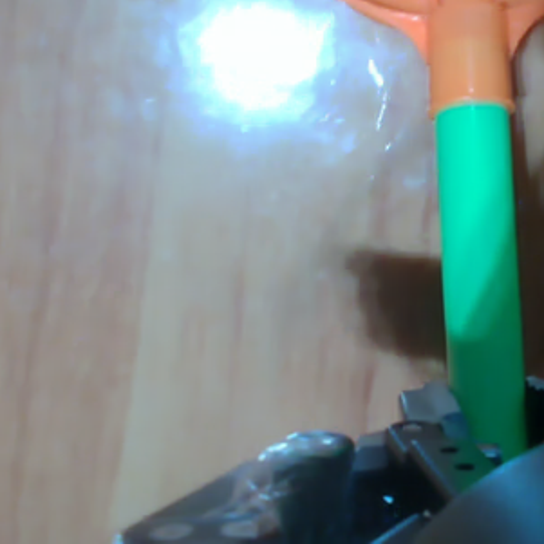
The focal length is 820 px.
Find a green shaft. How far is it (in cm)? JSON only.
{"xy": [472, 125], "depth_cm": 18.5}
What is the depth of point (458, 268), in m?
0.182
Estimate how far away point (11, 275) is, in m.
0.288
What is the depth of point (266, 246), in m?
0.281
